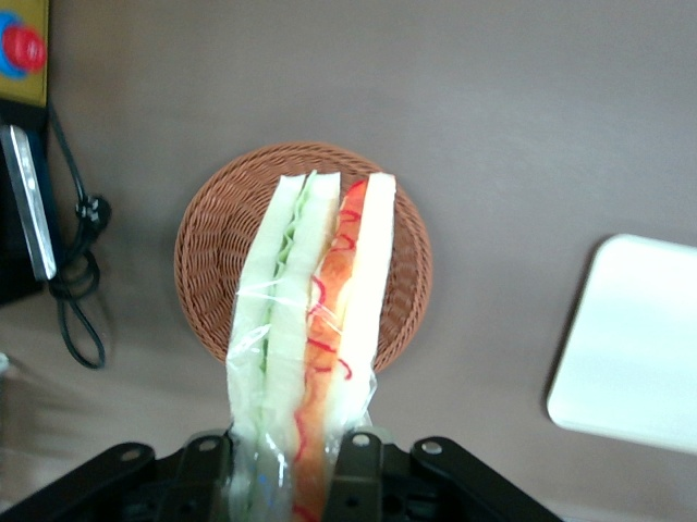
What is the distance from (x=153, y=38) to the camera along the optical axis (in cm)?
48.0

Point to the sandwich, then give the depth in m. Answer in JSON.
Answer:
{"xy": [312, 336], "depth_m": 0.138}

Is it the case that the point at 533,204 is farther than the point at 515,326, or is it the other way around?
the point at 515,326

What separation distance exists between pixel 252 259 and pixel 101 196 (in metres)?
0.46

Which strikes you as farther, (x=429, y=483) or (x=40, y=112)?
(x=40, y=112)

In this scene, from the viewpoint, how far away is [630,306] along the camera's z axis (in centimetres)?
53.4

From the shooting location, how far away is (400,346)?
49.6cm

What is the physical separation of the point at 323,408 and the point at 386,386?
0.46m

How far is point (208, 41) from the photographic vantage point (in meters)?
0.48

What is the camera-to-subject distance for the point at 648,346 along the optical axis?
1.792 feet

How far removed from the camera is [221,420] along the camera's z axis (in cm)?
58.3

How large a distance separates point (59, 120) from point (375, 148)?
1.238ft

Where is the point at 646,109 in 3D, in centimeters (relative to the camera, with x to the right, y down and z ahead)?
(34.3, -18.3, 48.8)

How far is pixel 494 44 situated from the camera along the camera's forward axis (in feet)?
1.56

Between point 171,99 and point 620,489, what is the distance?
79.1 centimetres

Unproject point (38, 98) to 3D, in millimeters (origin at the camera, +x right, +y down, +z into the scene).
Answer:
(-347, -187, 466)

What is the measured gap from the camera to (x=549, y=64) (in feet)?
1.57

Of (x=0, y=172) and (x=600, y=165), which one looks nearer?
(x=0, y=172)
